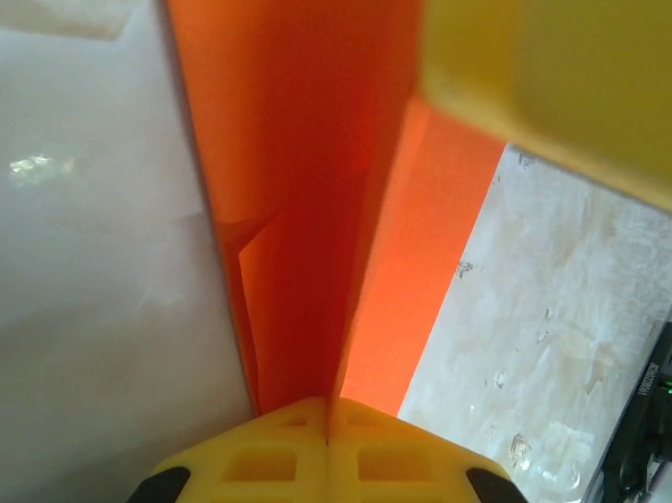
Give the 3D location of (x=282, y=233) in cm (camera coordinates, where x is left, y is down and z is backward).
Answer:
(1.0, -0.3, -8.2)

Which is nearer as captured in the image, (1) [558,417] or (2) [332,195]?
(2) [332,195]

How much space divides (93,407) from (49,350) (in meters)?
0.011

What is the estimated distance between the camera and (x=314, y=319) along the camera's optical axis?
8.9cm

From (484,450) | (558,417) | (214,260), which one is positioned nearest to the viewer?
(214,260)

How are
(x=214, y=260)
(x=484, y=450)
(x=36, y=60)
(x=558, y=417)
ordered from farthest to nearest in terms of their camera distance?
(x=558, y=417)
(x=484, y=450)
(x=214, y=260)
(x=36, y=60)

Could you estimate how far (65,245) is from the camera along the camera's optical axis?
5.8cm

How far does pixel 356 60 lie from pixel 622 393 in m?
0.331

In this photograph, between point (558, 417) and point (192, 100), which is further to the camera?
point (558, 417)

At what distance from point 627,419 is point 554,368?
0.576 feet

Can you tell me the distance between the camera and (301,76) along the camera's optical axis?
7.8cm

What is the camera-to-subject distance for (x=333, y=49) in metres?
0.081

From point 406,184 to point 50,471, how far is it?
89mm

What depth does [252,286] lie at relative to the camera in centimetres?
7.8

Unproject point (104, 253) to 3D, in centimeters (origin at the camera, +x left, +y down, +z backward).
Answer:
(3.2, 0.0, -6.1)

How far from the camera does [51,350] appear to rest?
2.28 inches

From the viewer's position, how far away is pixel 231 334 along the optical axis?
0.078 metres

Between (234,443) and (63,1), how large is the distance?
66 mm

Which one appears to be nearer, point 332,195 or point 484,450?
point 332,195

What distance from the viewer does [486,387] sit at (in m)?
0.154

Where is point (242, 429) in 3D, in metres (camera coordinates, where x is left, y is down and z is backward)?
(0.016, 0.030, -0.074)

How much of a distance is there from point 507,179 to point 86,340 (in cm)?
13.2

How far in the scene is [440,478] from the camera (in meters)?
0.061
